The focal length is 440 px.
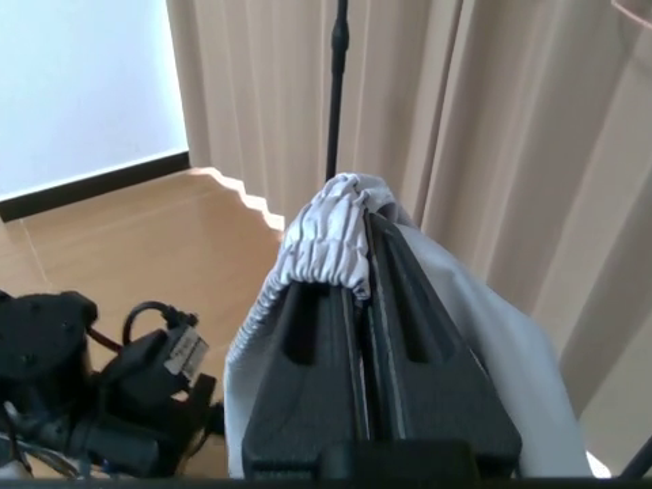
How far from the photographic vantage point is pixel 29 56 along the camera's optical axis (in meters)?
1.613

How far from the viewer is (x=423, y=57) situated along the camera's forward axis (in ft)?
2.986

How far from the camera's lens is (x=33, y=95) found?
1.684 m

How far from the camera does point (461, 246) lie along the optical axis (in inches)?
40.37

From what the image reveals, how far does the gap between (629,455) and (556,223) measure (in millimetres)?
511

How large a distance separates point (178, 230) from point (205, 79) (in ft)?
2.109

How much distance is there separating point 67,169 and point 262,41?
3.758 feet

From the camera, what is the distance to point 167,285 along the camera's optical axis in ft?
4.955

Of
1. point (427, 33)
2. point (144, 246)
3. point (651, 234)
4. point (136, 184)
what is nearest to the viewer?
point (651, 234)

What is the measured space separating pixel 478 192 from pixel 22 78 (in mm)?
1714

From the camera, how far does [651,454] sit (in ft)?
2.088

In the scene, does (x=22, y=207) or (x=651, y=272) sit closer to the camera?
(x=651, y=272)

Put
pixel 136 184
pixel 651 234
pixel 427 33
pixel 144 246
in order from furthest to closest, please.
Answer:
pixel 136 184 → pixel 144 246 → pixel 427 33 → pixel 651 234

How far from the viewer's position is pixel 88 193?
198.8cm

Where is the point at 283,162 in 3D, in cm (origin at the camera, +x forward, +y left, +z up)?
(150.3, 14.6, 28.1)

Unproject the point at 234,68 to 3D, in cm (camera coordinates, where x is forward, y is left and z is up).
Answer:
(155.4, 32.6, 62.6)

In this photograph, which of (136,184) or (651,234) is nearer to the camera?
(651,234)

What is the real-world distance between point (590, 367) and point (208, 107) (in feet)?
5.580

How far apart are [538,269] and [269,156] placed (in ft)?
3.259

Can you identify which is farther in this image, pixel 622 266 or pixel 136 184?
pixel 136 184

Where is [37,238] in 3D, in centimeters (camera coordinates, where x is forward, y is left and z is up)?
(173.0, 115.7, 2.5)

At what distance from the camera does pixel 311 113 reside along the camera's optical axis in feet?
4.153

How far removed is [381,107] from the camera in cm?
104.9
